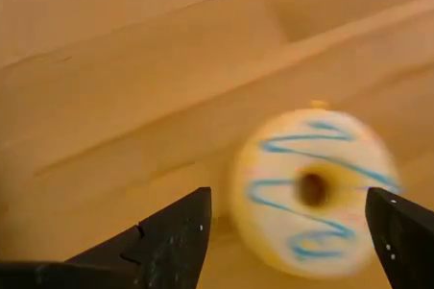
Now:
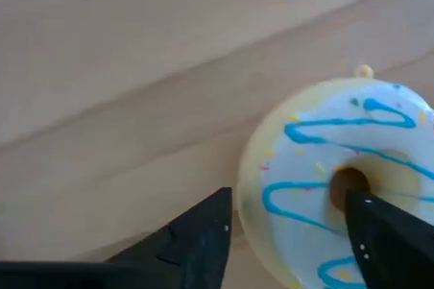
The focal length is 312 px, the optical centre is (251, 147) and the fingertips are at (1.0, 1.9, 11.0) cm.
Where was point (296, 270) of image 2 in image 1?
[273, 245]
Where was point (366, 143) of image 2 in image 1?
[318, 151]
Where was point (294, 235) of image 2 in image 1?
[272, 220]
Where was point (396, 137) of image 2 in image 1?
[339, 147]
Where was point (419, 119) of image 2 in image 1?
[355, 135]
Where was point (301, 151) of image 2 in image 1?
[273, 158]
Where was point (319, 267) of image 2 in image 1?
[290, 241]
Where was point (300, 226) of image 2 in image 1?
[276, 211]
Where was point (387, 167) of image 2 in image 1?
[335, 168]
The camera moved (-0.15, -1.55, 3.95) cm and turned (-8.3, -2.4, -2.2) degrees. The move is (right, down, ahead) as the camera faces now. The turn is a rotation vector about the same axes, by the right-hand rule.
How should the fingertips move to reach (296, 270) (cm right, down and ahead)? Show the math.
Same point in image 1: (273, 245)
Lens distortion: small
With the camera's turn undone = (273, 245) rotated by (8.3, 2.4, 2.2) degrees = (282, 198)
Parallax in y = 198 - 270 = -72 px
Pixels from centre = 198 - 147 = 51 px
Depth = (focal length * move down - pixels from centre * move ahead) / parallax = (312 * (-1.55) - 51 * 3.95) / (-72) = (-483.6 - 201.45) / (-72) = -685.05 / (-72) = 9.5 cm
Right of the camera = (x - centre x) * depth / focal length = (296 - 251) * 9.5 / 312 = 1.4 cm
Down from the camera = (y - centre y) * depth / focal length = (270 - 147) * 9.5 / 312 = 3.7 cm
Offset = (right, down, depth) - fingertips = (1.4, 3.7, 9.5) - (1.0, 1.9, 11.0) = (0.4, 1.8, -1.5) cm
Between the fingers? maybe
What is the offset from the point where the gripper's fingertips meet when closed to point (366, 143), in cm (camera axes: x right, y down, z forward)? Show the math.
Same point in image 1: (318, 151)
Lens distortion: small
With the camera's turn undone = (318, 151) rotated by (8.3, 2.4, 2.2) degrees = (333, 108)
Parallax in y = 108 - 143 = -35 px
Pixels from centre = 108 - 147 = -39 px
Depth = (focal length * move down - pixels from centre * move ahead) / parallax = (312 * (-1.55) - (-39) * 3.95) / (-35) = (-483.6 - (-154.05)) / (-35) = -329.55 / (-35) = 9.4 cm
Right of the camera = (x - centre x) * depth / focal length = (366 - 251) * 9.4 / 312 = 3.5 cm
Down from the camera = (y - centre y) * depth / focal length = (143 - 147) * 9.4 / 312 = -0.1 cm
Offset = (right, down, depth) - fingertips = (3.5, -0.1, 9.4) - (1.0, 1.9, 11.0) = (2.5, -2.0, -1.6) cm
Between the fingers? no
